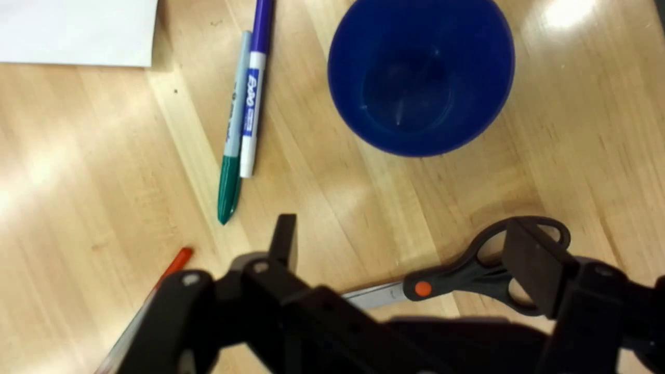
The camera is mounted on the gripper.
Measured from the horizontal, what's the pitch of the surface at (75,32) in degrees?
7
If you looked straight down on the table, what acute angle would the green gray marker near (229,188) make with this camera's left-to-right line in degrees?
83
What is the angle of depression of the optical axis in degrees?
79
